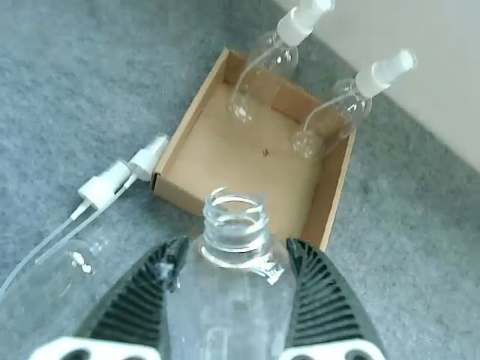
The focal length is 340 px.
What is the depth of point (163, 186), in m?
0.270
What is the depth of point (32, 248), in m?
0.252
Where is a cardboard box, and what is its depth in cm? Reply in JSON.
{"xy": [214, 151], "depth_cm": 32.8}
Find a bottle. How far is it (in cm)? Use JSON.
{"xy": [272, 59], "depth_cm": 28.5}
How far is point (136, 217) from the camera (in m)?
0.284
